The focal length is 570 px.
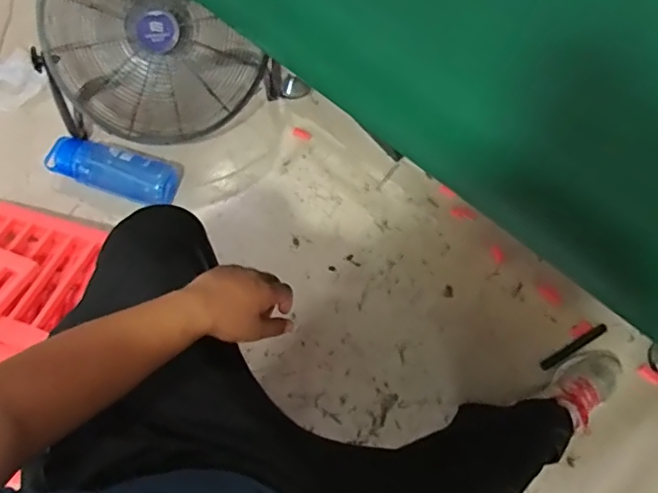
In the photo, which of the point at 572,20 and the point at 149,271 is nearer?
the point at 572,20

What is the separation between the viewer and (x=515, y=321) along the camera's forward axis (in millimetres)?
1317

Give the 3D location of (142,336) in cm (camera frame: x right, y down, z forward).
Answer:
(-18.3, 8.8, 53.5)

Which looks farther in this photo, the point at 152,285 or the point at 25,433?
the point at 152,285

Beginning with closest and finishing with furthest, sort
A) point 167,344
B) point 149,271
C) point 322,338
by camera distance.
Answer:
point 167,344 < point 149,271 < point 322,338

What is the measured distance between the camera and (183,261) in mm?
649

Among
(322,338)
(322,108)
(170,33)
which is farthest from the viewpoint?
(322,108)

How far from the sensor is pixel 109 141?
4.298ft

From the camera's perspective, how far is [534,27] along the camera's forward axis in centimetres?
43.9

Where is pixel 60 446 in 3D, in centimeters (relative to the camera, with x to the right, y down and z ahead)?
(-25.4, 19.0, 50.1)

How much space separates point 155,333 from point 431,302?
0.870m

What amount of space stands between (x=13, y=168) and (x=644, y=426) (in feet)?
5.070

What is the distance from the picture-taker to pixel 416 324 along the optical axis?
129.3 centimetres

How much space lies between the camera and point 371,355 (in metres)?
1.256

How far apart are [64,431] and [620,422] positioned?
115.1 centimetres

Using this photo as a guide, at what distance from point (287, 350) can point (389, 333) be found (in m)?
0.227

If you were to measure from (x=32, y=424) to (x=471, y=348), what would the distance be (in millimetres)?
1006

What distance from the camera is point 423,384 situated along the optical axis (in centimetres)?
124.3

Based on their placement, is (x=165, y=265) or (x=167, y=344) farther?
(x=165, y=265)

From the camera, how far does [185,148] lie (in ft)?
4.417

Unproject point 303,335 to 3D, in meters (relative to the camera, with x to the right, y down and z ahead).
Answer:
(-0.059, 0.196, 1.249)

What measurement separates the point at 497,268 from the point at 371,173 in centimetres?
36.0

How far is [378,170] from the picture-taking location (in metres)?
1.408
